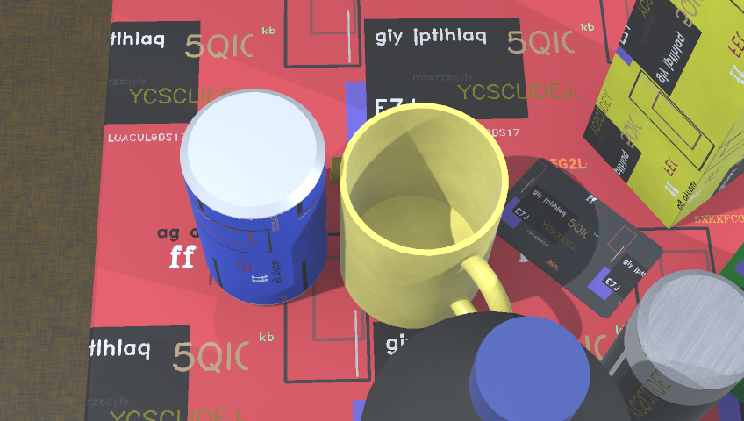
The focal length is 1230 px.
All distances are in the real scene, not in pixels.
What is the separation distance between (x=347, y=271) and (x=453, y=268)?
0.074m

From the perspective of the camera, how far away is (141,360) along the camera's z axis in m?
0.640

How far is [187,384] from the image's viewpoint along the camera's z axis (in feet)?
2.086

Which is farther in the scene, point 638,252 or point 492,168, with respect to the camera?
point 638,252

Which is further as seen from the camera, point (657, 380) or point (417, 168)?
point (417, 168)

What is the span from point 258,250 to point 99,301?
120 millimetres

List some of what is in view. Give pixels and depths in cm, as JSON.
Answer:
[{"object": "card", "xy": [575, 238], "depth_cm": 67.4}, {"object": "mug", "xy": [421, 204], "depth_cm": 67.6}]

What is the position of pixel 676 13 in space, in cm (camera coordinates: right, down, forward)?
(13.6, -8.8, 55.3)

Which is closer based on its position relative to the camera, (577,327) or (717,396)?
(717,396)

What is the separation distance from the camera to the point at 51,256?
1.613m

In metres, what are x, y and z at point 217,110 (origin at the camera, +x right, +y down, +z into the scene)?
(-0.071, -0.046, 0.563)

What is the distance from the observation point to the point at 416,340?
1.307 ft

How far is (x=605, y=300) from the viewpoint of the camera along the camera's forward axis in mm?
659

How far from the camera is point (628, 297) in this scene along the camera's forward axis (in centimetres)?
66.1

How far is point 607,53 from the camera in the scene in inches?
28.48

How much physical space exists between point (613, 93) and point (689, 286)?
0.153m

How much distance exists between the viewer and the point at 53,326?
1.574 meters

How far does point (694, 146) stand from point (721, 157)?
0.017 m
